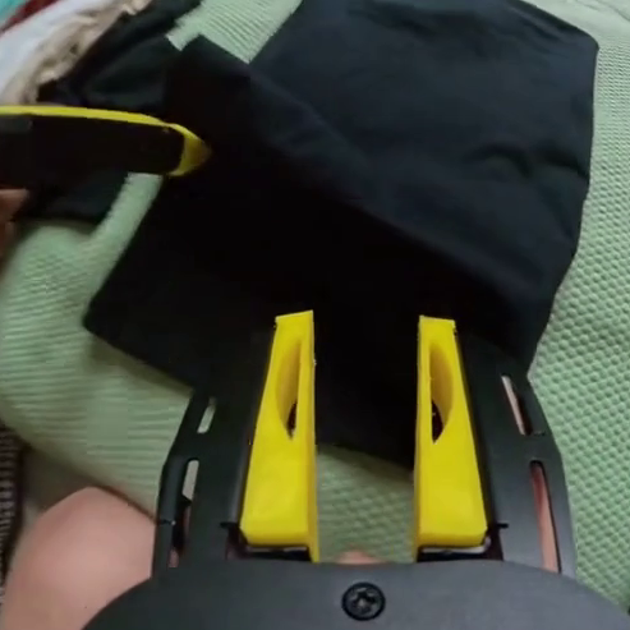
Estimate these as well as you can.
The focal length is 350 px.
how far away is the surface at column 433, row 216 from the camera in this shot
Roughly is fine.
About 19 centimeters.
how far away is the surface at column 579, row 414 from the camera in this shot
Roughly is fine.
About 16 centimeters.
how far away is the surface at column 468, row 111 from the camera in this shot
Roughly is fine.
About 21 centimeters.
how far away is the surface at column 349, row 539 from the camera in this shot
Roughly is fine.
About 16 centimeters.
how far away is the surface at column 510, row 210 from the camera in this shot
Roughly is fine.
About 19 centimeters.
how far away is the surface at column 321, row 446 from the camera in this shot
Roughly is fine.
About 18 centimeters.
